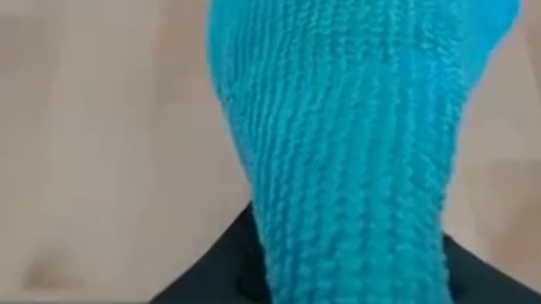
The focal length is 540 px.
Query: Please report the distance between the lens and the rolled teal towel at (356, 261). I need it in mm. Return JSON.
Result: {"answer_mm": 71}
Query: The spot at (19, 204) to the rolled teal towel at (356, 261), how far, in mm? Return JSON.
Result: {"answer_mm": 189}
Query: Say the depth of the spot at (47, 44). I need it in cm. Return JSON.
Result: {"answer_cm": 25.2}
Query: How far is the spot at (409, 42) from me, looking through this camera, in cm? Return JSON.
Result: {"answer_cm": 8.4}
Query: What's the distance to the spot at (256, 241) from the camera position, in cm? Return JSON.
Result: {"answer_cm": 7.5}
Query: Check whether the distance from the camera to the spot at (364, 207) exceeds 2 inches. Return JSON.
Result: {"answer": true}
